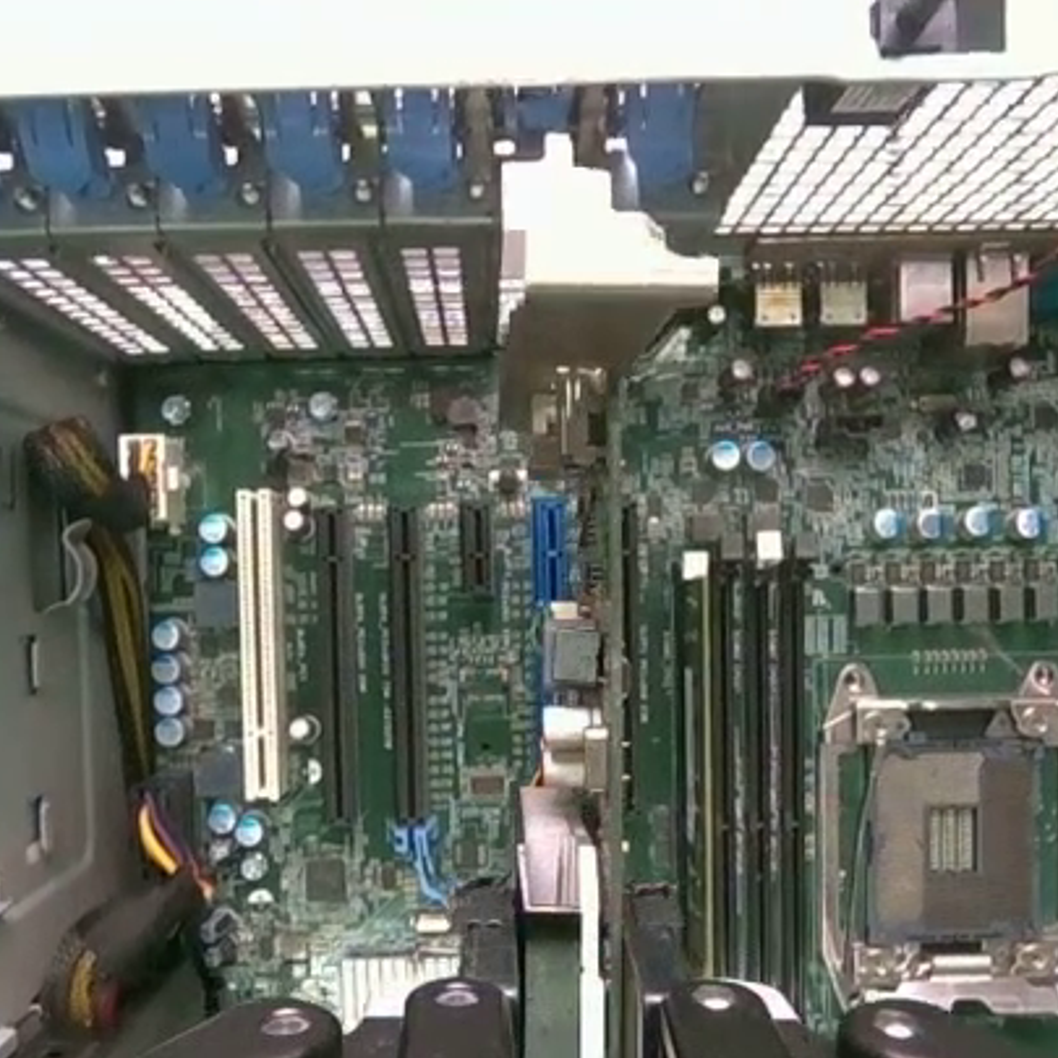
Which has the larger depth value, the empty processor socket or the gpu?
Answer:
the empty processor socket
Would you say the empty processor socket is wider than 8 centimeters? Write 1 for yes and 0 for no.
Answer:
0
